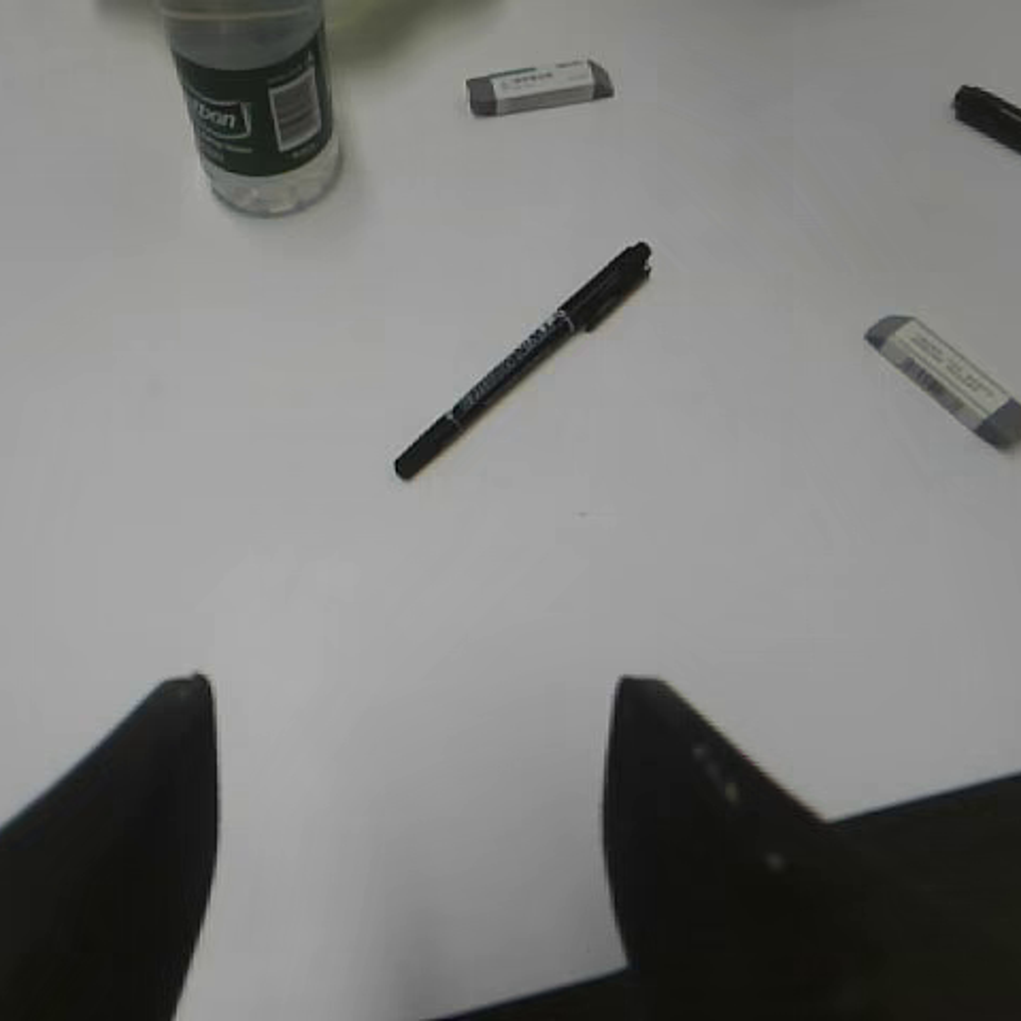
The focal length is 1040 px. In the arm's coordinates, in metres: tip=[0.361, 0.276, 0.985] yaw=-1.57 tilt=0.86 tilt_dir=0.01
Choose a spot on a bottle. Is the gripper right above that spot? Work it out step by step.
Bottle: pixel (252, 109)
Spot straight below the gripper: (406, 938)
Error right in the image ≈ -0.056 m
Error up in the image ≈ 0.274 m
Image right, in the arm's axes = (cos(yaw), sin(yaw)) = (cos(-1.57), sin(-1.57)) = (0.001, -1.000)
Image up, in the arm's axes = (-sin(yaw), cos(yaw)) = (1.000, 0.001)
Move = error right × image right + error up × image up = -0.056 × (0.001, -1.000) + 0.274 × (1.000, 0.001) = (0.274, 0.056) m
Target = tip + move = (0.361, 0.276) + (0.274, 0.056) = (0.635, 0.332) m
Length of the move = √(0.274² + 0.056²) = 0.280 m
Lined up (within 0.02 m)? 0.280 ≥ 0.02, so no
